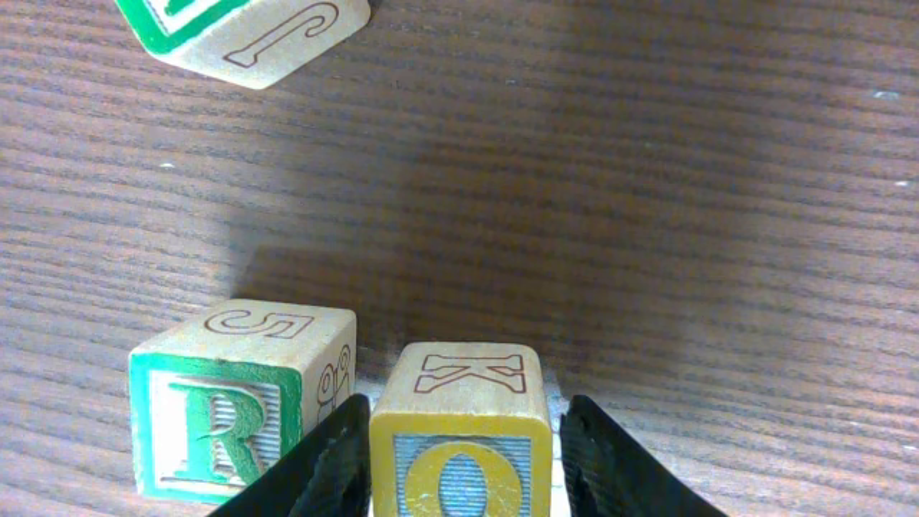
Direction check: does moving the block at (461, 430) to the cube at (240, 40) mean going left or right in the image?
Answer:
Left.
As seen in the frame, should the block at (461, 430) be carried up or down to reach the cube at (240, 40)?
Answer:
Up.
